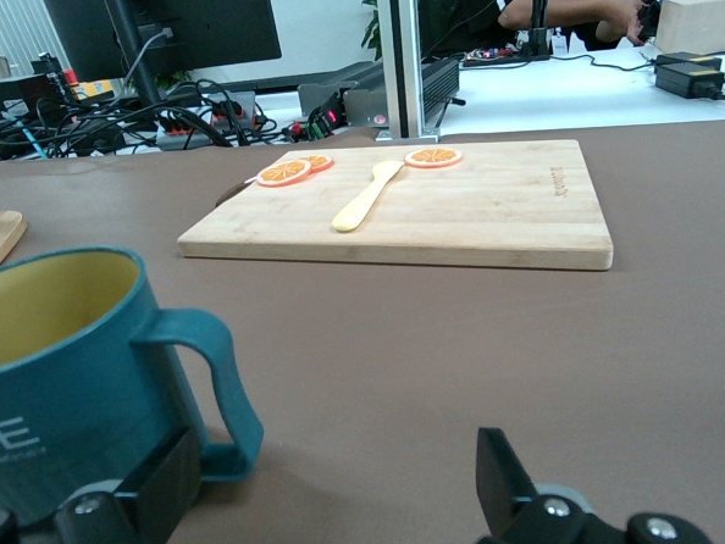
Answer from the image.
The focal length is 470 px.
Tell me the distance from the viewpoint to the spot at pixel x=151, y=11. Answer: The spot at pixel x=151, y=11 sits about 89.0cm away.
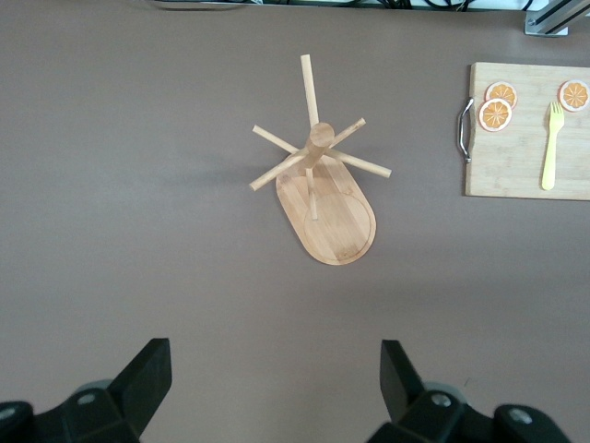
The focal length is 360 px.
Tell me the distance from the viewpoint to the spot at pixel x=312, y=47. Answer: The spot at pixel x=312, y=47 sits about 63.3cm away.
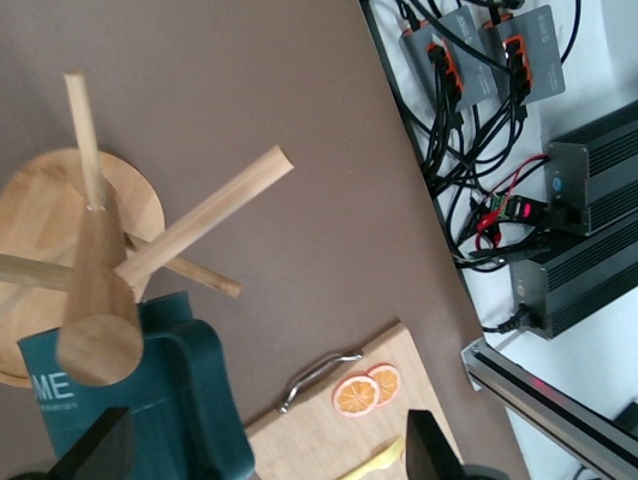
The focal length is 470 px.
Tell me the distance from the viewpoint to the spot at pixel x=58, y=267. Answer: The spot at pixel x=58, y=267 sits about 17.4cm away.
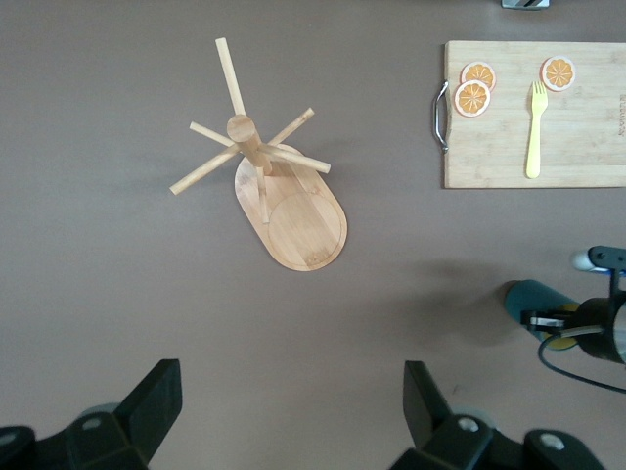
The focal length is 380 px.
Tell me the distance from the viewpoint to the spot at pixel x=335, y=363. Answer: The spot at pixel x=335, y=363 sits about 64.7cm away.
